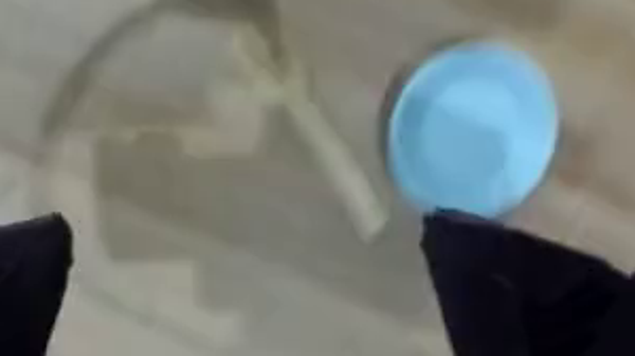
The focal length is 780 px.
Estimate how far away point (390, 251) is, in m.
0.38
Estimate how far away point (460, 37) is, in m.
0.36
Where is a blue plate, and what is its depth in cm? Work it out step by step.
Position in the image: (475, 109)
Edge pixels: (388, 130), (557, 130)
Apparent span = 557 - 388 = 169 px
True span ≈ 8.0 cm
Distance from the camera = focal length × true span / apparent span = 780 × 8.0 / 169 = 36.9 cm
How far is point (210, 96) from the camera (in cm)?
35.6
